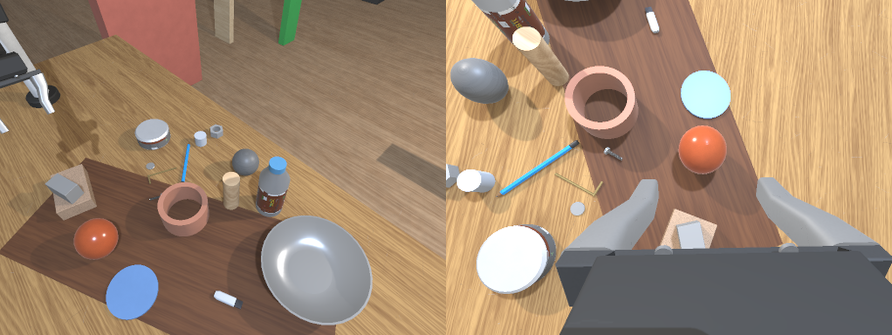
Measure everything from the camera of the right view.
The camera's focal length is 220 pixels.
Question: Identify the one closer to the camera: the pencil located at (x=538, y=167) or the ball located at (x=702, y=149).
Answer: The ball is closest.

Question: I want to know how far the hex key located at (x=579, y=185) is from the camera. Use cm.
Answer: About 36.3 cm.

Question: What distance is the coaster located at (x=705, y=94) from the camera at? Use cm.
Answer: Close to 38.9 cm.

